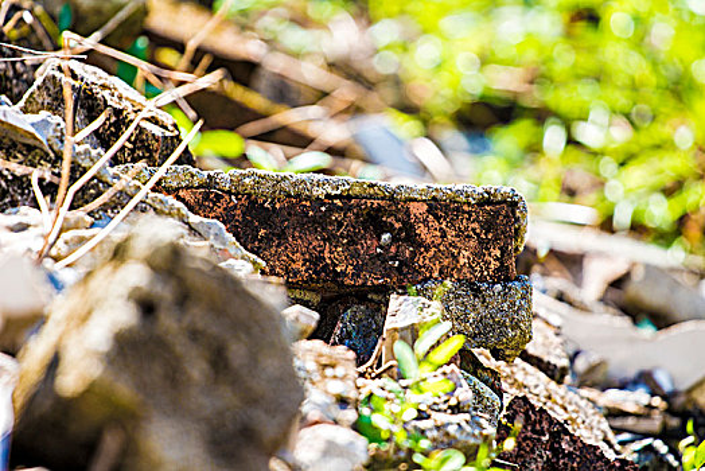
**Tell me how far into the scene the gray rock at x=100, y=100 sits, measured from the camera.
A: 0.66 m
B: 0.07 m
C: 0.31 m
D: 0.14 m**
A

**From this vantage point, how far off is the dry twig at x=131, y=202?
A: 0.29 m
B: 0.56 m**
B

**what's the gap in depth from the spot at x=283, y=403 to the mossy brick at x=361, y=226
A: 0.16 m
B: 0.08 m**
A

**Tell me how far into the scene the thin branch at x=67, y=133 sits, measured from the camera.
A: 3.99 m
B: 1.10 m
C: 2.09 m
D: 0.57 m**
D

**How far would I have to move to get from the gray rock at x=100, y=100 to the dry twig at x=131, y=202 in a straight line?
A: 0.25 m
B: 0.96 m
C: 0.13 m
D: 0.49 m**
C

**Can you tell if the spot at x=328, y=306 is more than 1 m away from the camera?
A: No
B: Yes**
A

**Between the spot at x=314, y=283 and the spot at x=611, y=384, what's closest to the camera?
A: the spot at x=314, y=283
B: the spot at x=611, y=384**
A

